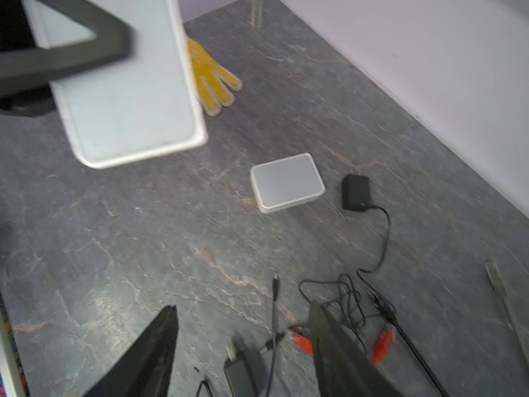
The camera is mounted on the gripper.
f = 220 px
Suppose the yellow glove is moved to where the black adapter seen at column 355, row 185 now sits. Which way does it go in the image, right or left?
Right
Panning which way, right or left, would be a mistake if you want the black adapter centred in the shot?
Left
